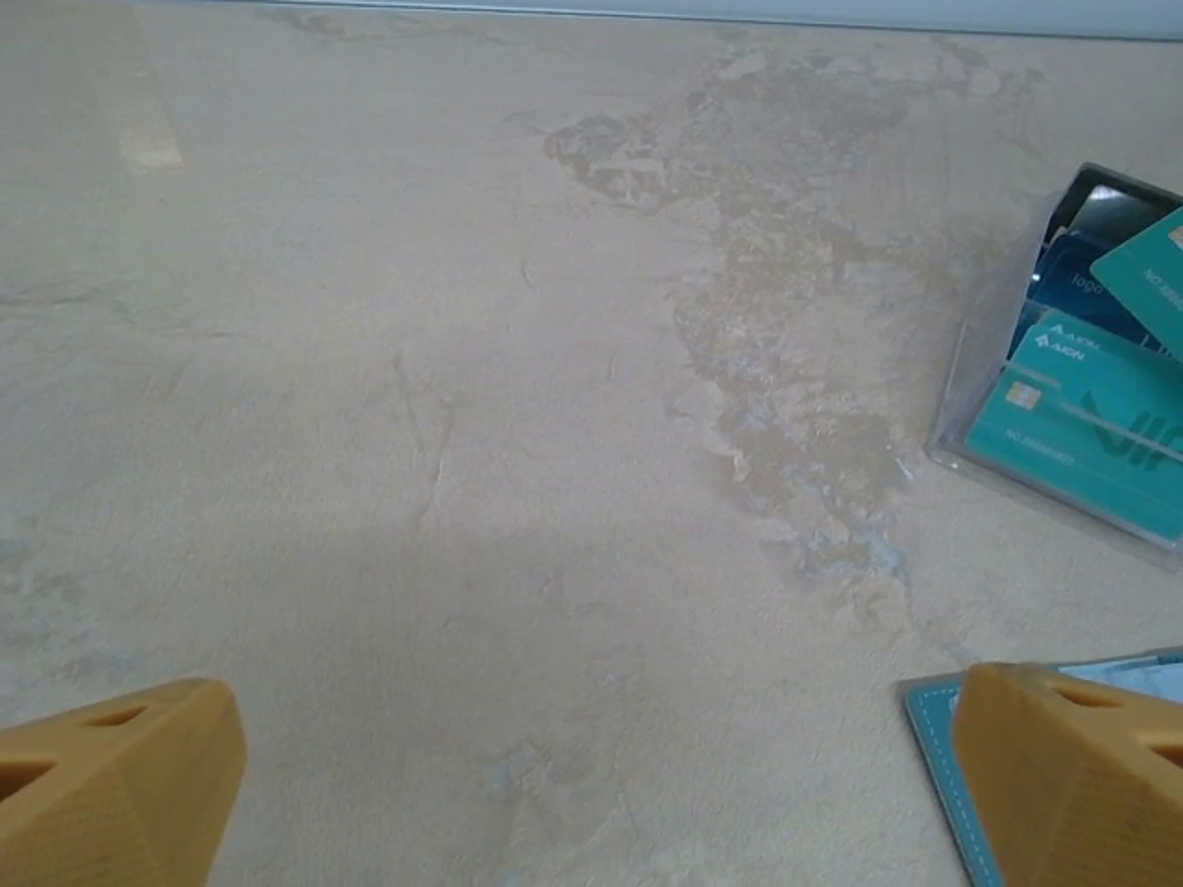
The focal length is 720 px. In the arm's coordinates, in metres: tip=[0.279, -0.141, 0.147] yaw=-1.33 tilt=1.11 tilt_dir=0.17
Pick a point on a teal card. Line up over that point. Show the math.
Teal card: at (1078, 420)
Going straight down, the gripper lands at: (519, 848)
Offset right in the picture ≈ 0.207 m
Offset up in the picture ≈ 0.149 m
Picture right, in the arm's axes = (cos(yaw), sin(yaw)) = (cos(-1.33), sin(-1.33)) = (0.238, -0.971)
Picture up, in the arm's axes = (-sin(yaw), cos(yaw)) = (0.971, 0.238)
Move = offset right × picture right + offset up × picture up = 0.207 × (0.238, -0.971) + 0.149 × (0.971, 0.238) = (0.194, -0.166) m
Goal = tip + move = (0.279, -0.141) + (0.194, -0.166) = (0.473, -0.307) m
Length of the move = √(0.194² + (-0.166)²) = 0.255 m
Lined up to begin with (within 0.02 m)? 0.255 ≥ 0.02, so no
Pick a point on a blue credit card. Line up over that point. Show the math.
Blue credit card: at (1061, 285)
Going straight down, the gripper lands at: (519, 848)
Offset right in the picture ≈ 0.202 m
Offset up in the picture ≈ 0.198 m
Picture right, in the arm's axes = (cos(yaw), sin(yaw)) = (cos(-1.33), sin(-1.33)) = (0.238, -0.971)
Picture up, in the arm's axes = (-sin(yaw), cos(yaw)) = (0.971, 0.238)
Move = offset right × picture right + offset up × picture up = 0.202 × (0.238, -0.971) + 0.198 × (0.971, 0.238) = (0.240, -0.149) m
Goal = tip + move = (0.279, -0.141) + (0.240, -0.149) = (0.519, -0.290) m
Length of the move = √(0.240² + (-0.149)²) = 0.282 m
Lined up to begin with (within 0.02 m)? 0.282 ≥ 0.02, so no
